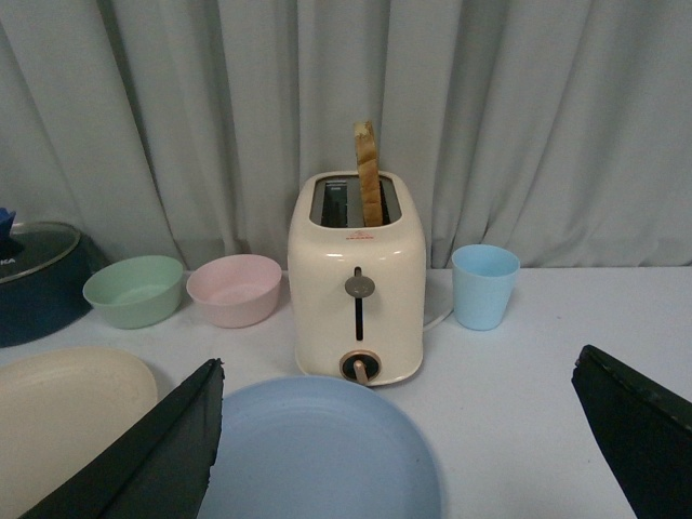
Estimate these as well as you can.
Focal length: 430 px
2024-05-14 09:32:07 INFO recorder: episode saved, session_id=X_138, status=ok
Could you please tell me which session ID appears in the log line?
The session ID in the log line is X_138.
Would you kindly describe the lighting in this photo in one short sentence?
The scene is lit by soft, fairly even light.
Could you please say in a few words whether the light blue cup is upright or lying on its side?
Standing upright
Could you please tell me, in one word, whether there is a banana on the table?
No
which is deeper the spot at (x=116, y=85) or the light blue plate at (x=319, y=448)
That's the spot at (x=116, y=85).
